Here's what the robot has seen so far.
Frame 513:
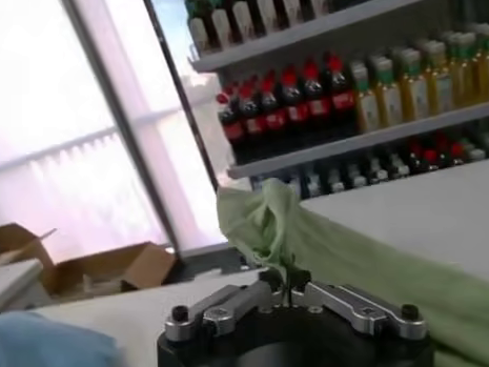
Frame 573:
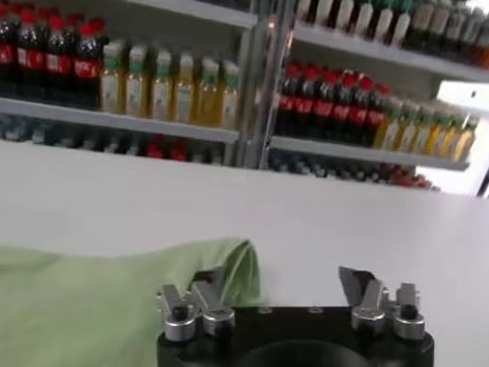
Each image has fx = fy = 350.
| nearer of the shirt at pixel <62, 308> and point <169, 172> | The shirt at pixel <62, 308> |
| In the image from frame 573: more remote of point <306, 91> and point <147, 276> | Point <306, 91> |
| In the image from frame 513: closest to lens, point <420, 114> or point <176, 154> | Point <420, 114> |
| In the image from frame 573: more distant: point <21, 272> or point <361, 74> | Point <361, 74> |
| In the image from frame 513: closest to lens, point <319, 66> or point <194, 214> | Point <319, 66> |
